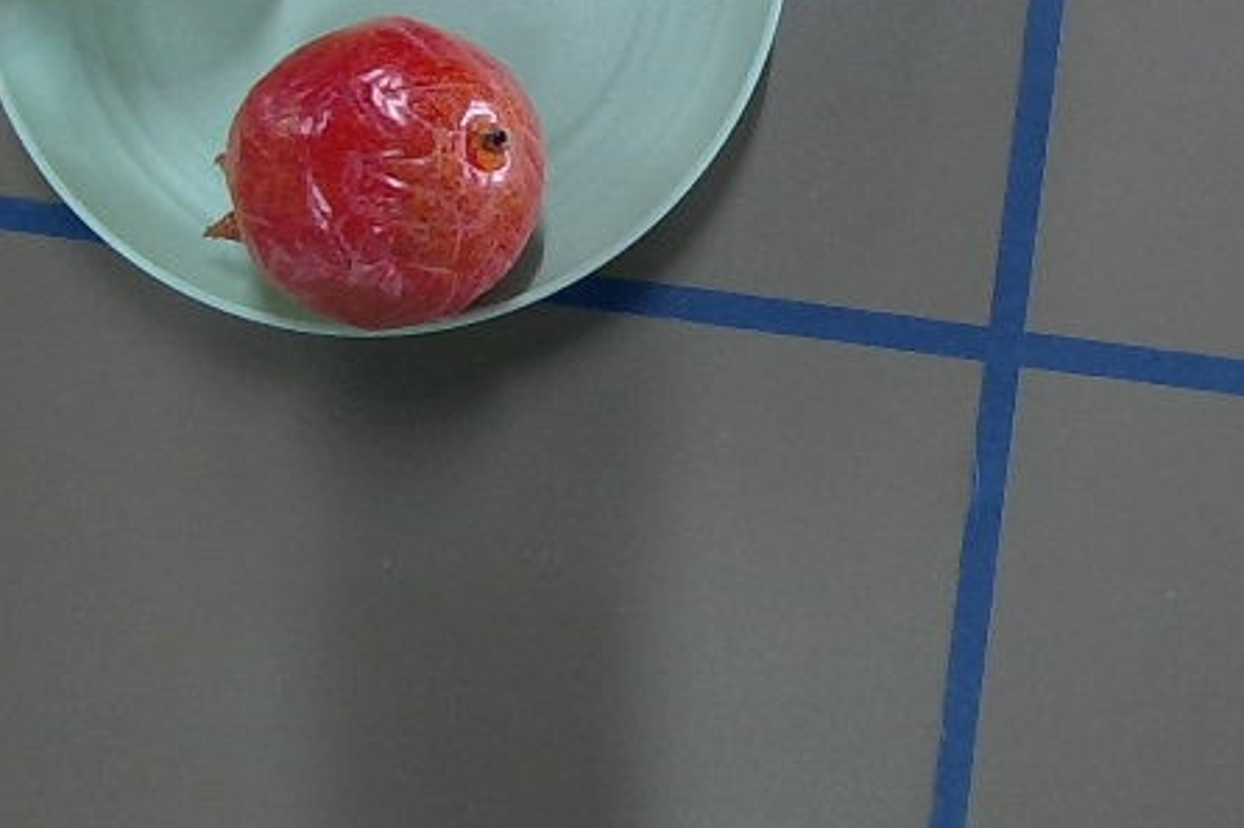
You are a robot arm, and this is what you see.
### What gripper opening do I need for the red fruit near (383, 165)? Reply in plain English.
I'd say 3.0 inches.

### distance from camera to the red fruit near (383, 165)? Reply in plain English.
Depth: 12.0 inches.

